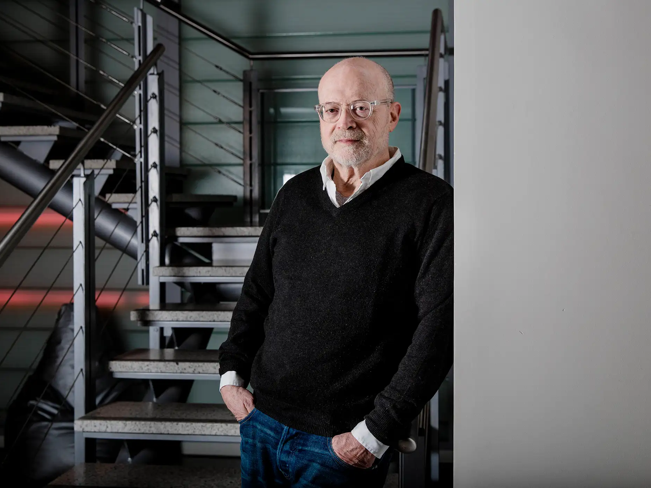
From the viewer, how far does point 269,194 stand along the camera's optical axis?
3.92m

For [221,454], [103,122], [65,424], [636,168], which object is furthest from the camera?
[221,454]

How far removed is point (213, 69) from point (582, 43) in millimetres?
3521

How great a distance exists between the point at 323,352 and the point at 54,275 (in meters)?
3.11

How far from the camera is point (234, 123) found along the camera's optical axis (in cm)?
387

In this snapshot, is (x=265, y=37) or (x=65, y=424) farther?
(x=265, y=37)

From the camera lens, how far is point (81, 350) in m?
2.31

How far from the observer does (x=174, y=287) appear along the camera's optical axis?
2.96m

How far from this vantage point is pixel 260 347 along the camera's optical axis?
1.33 metres

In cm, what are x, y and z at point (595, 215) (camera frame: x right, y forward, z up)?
(27, 61, 3)

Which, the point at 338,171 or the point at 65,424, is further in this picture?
the point at 65,424

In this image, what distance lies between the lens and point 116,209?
2990mm

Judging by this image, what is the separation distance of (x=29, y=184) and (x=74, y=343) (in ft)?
3.16

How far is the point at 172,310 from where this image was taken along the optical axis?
258 centimetres

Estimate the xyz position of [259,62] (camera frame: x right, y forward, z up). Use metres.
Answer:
(-0.43, 3.85, 1.17)

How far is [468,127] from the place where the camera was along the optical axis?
2.05 ft

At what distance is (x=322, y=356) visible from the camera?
1.15 m

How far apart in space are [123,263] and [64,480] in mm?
1864

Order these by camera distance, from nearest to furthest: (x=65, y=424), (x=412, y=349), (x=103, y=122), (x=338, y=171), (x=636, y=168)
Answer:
(x=636, y=168)
(x=412, y=349)
(x=338, y=171)
(x=103, y=122)
(x=65, y=424)

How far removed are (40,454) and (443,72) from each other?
8.94ft

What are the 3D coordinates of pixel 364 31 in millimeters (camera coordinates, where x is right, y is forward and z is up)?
(245, 3759, 1340)

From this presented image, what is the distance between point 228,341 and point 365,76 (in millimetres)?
674

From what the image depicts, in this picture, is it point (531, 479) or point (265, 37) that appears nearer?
point (531, 479)
